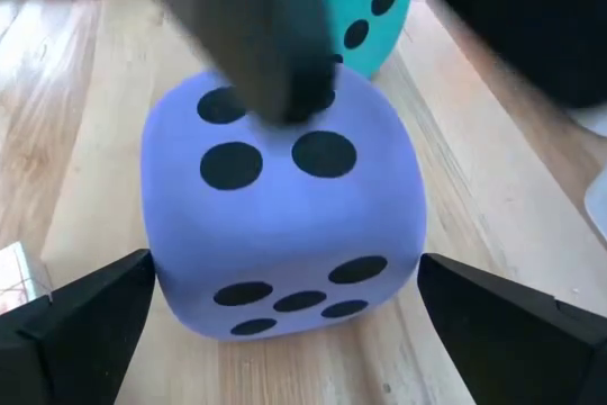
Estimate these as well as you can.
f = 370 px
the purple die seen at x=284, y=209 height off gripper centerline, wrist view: 0.8in up
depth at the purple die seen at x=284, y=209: 3.9in
